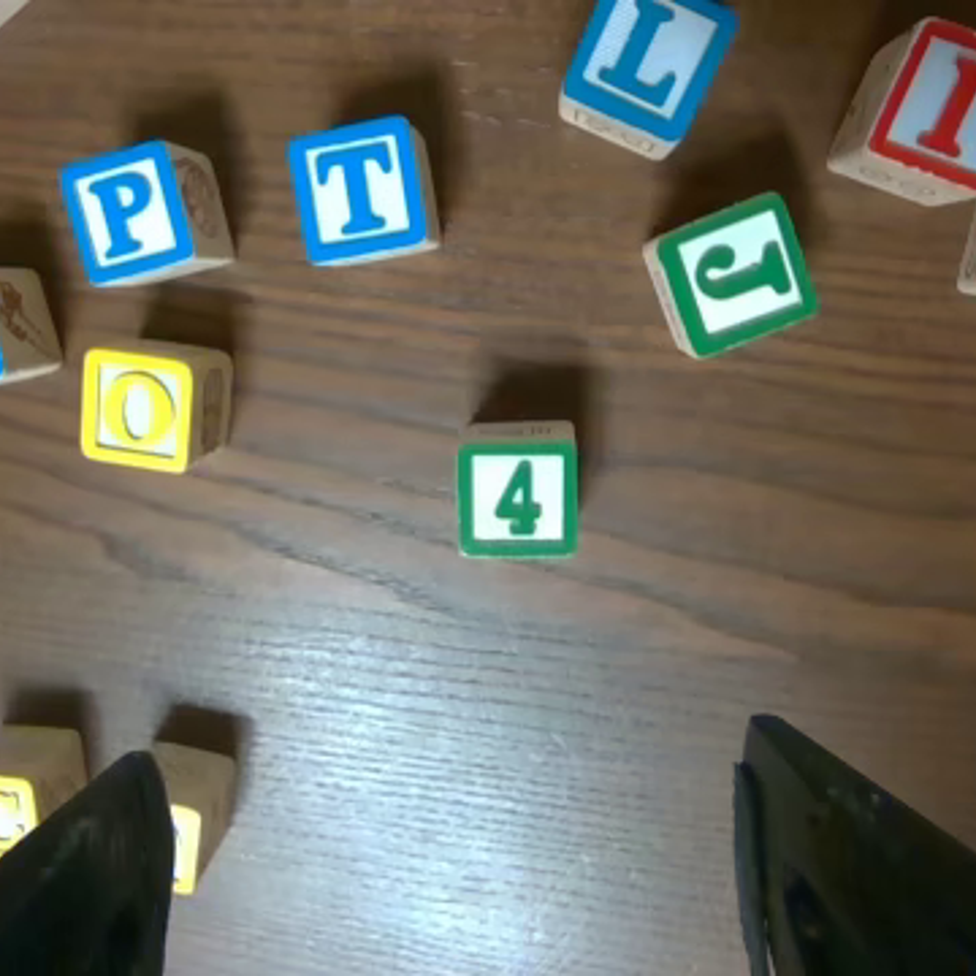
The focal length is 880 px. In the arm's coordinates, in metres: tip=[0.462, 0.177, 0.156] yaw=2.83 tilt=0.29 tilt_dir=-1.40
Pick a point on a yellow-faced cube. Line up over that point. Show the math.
Yellow-faced cube: pixel (199, 771)
Spot straight below the gripper: (501, 533)
Offset right in the image ≈ -0.094 m
Offset up in the image ≈ -0.085 m
Image right, in the arm's axes = (cos(yaw), sin(yaw)) = (cos(2.83), sin(2.83)) = (-0.952, 0.307)
Image up, in the arm's axes = (-sin(yaw), cos(yaw)) = (-0.307, -0.952)
Move = offset right × image right + offset up × image up = -0.094 × (-0.952, 0.307) + (-0.085) × (-0.307, -0.952) = (0.116, 0.052) m
New position = tip + move = (0.462, 0.177) + (0.116, 0.052) = (0.578, 0.229) m
Distance to move = √(0.116² + 0.052²) = 0.127 m
Lined up already (within 0.02 m)? 0.127 ≥ 0.02, so no
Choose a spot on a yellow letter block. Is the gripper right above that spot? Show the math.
Yellow letter block: pixel (155, 383)
Spot straight below the gripper: (501, 533)
Offset right in the image ≈ -0.091 m
Offset up in the image ≈ 0.037 m
Image right, in the arm's axes = (cos(yaw), sin(yaw)) = (cos(2.83), sin(2.83)) = (-0.952, 0.307)
Image up, in the arm's axes = (-sin(yaw), cos(yaw)) = (-0.307, -0.952)
Move = offset right × image right + offset up × image up = -0.091 × (-0.952, 0.307) + 0.037 × (-0.307, -0.952) = (0.075, -0.063) m
New position = tip + move = (0.462, 0.177) + (0.075, -0.063) = (0.537, 0.114) m
Distance to move = √(0.075² + (-0.063)²) = 0.098 m
Lined up (within 0.02 m)? 0.098 ≥ 0.02, so no
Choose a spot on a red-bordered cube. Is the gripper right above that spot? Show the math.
Red-bordered cube: pixel (952, 90)
Spot straight below the gripper: (501, 533)
Offset right in the image ≈ 0.095 m
Offset up in the image ≈ 0.103 m
Image right, in the arm's axes = (cos(yaw), sin(yaw)) = (cos(2.83), sin(2.83)) = (-0.952, 0.307)
Image up, in the arm's axes = (-sin(yaw), cos(yaw)) = (-0.307, -0.952)
Move = offset right × image right + offset up × image up = 0.095 × (-0.952, 0.307) + 0.103 × (-0.307, -0.952) = (-0.122, -0.069) m
New position = tip + move = (0.462, 0.177) + (-0.122, -0.069) = (0.340, 0.108) m
Distance to move = √((-0.122)² + (-0.069)²) = 0.140 m
Lined up (within 0.02 m)? 0.140 ≥ 0.02, so no
